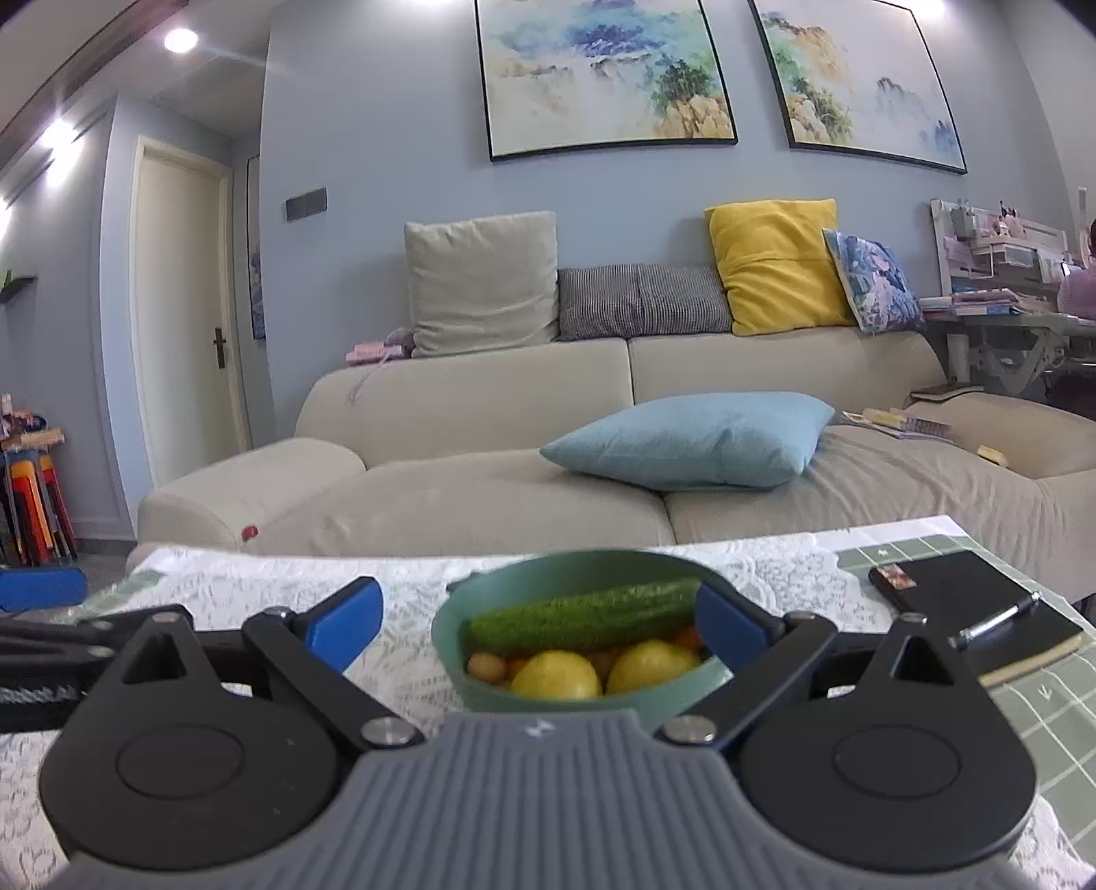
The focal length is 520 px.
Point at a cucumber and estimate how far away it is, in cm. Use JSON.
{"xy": [583, 622], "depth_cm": 30.9}
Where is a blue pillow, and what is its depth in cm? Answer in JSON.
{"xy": [755, 440], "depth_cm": 70.4}
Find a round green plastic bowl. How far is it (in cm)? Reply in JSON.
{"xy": [538, 579], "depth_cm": 39.8}
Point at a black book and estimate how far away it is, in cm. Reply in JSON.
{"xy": [957, 591], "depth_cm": 34.5}
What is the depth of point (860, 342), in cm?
123.0
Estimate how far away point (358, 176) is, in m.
1.48
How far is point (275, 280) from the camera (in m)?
1.58
